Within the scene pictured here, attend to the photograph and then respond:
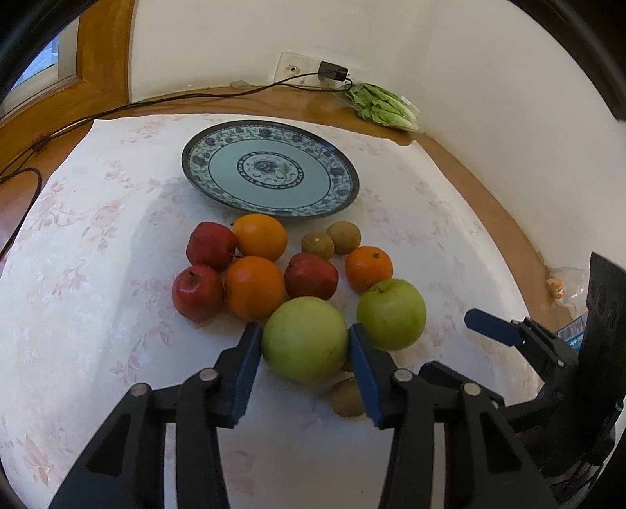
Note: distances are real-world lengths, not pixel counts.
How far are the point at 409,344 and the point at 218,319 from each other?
0.118 meters

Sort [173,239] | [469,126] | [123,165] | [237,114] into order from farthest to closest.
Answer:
[469,126], [237,114], [123,165], [173,239]

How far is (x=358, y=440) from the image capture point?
11.7cm

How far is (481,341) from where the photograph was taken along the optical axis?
7.45 inches

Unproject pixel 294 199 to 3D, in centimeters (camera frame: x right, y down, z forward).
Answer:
(-1.0, -6.2, 20.8)

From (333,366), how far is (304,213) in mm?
125

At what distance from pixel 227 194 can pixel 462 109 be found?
0.719 m

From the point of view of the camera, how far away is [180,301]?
0.113 m

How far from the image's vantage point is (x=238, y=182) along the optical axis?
0.655 ft

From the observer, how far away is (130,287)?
4.97 inches

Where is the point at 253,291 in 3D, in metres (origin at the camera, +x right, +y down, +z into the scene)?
(-0.027, 0.011, 0.122)

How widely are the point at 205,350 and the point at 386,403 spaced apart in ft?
0.331

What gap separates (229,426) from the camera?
63 mm

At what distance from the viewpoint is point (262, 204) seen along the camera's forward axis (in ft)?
0.630

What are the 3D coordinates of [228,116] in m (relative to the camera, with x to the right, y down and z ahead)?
(-0.116, -0.229, 0.297)

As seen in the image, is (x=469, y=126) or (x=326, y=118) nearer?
(x=326, y=118)

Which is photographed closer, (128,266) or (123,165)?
(128,266)

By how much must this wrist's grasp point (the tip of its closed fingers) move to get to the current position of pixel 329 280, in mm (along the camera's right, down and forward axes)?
(15, -28, 16)

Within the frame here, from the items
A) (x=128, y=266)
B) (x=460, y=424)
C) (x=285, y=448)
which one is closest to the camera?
(x=460, y=424)

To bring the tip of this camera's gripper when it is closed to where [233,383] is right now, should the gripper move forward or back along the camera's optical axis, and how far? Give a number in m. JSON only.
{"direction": "back", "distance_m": 0.056}

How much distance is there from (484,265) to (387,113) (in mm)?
402

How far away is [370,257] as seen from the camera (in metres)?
0.163

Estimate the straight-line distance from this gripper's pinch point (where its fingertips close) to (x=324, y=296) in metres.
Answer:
0.027

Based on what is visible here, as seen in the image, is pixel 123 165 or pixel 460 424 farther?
pixel 123 165

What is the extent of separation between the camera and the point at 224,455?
0.093 metres

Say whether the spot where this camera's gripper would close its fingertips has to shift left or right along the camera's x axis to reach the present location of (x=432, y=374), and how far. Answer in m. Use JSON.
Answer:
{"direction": "right", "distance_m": 0.070}

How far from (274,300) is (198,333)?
0.164 feet
